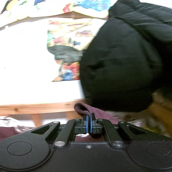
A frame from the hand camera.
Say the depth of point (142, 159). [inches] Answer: Approx. 1.3 inches.
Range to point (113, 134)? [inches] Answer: Approx. 2.5 inches.
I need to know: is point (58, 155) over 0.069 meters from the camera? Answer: Nope.
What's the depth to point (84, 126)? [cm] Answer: Approx. 9.6 centimeters.
